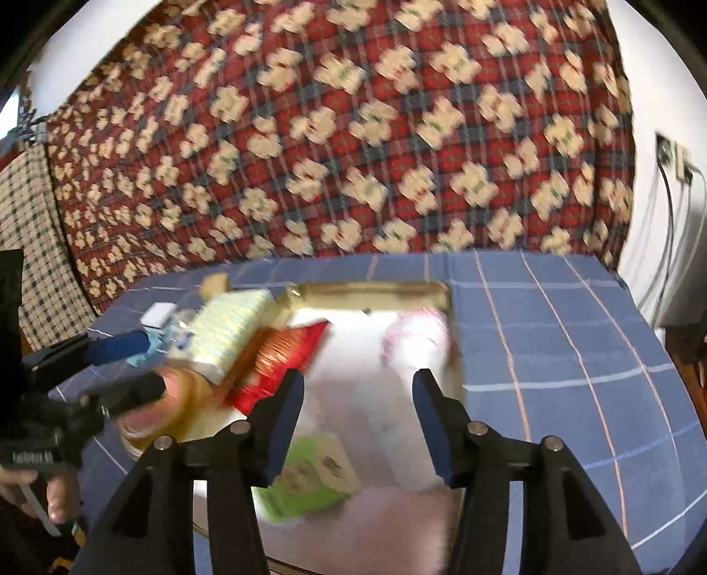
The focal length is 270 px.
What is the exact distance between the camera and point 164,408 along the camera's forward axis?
18.4 centimetres

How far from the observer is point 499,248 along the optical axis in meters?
0.440

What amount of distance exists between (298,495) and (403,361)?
0.419 ft

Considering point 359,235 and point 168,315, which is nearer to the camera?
point 168,315

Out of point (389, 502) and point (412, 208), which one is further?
point (412, 208)

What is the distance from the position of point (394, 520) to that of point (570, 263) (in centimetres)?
48.3

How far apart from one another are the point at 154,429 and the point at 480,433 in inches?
9.40

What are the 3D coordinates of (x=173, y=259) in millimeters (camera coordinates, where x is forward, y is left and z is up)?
(591, 483, 119)

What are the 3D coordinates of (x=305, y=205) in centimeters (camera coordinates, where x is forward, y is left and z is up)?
(46.0, 9.2, 17.8)

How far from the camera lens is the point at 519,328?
0.281m

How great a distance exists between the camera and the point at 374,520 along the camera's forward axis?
122 mm

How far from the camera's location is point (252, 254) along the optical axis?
54.5cm

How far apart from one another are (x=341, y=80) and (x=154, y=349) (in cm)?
51.7

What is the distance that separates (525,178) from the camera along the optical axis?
0.353 metres

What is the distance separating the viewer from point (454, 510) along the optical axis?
117 mm

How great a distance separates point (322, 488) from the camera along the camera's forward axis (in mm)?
143

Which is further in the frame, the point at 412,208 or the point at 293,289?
the point at 412,208

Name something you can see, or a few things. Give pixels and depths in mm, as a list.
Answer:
- red pouch (283, 354): 241 mm
- gold-rimmed tray (366, 290): 321 mm
- white roll (389, 425): 177 mm
- green tissue pack (309, 477): 148 mm
- yellow tissue box (225, 327): 271 mm
- blue checked cloth (552, 336): 259 mm
